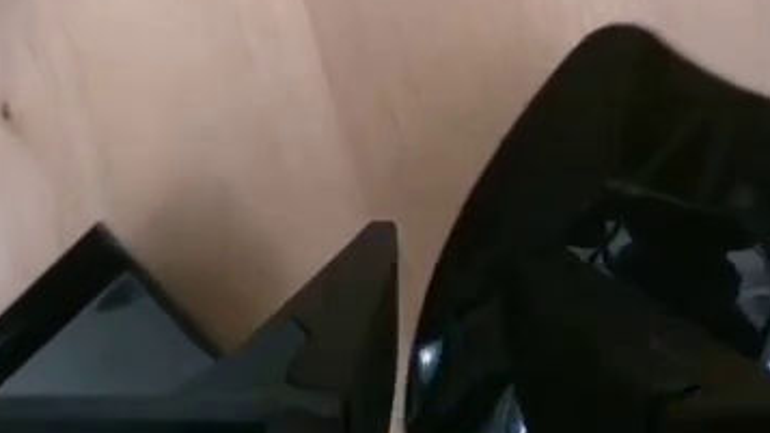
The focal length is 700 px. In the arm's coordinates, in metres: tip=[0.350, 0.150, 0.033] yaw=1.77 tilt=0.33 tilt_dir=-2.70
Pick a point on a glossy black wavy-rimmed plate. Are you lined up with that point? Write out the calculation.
Glossy black wavy-rimmed plate: pixel (715, 300)
Spot straight below the gripper: (454, 264)
Offset right in the image: about 0.038 m
Offset up in the image: about -0.004 m
Image right, in the arm's axes = (cos(yaw), sin(yaw)) = (cos(1.77), sin(1.77)) = (-0.198, 0.980)
Image up, in the arm's axes = (-sin(yaw), cos(yaw)) = (-0.980, -0.198)
Move = offset right * image right + offset up * image up = 0.038 * (-0.198, 0.980) + (-0.004) * (-0.980, -0.198) = (-0.004, 0.038) m
New position = tip + move = (0.350, 0.150) + (-0.004, 0.038) = (0.346, 0.188) m
Length of the move = sqrt((-0.004)^2 + 0.038^2) = 0.038 m
Lined up (within 0.02 m)? 0.038 >= 0.02, so no
